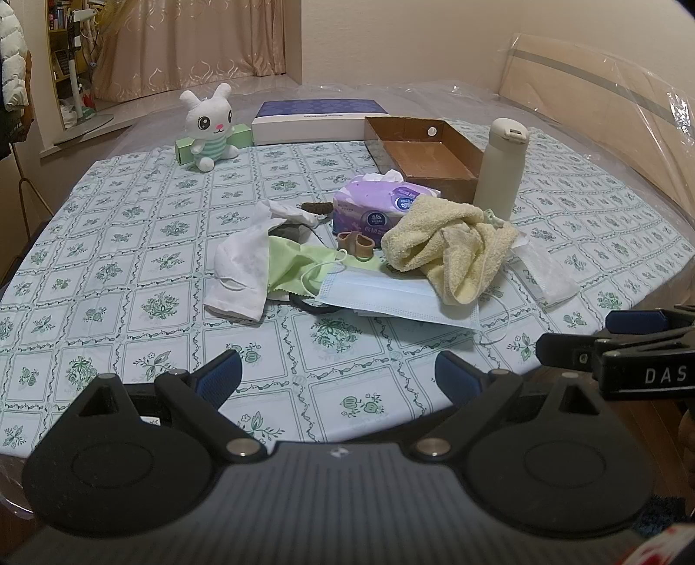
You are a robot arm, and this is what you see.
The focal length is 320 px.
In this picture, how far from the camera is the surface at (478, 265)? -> ~13.3 in
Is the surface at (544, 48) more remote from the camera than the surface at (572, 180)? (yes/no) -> Yes
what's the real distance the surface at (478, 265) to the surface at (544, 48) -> ~70.7 in
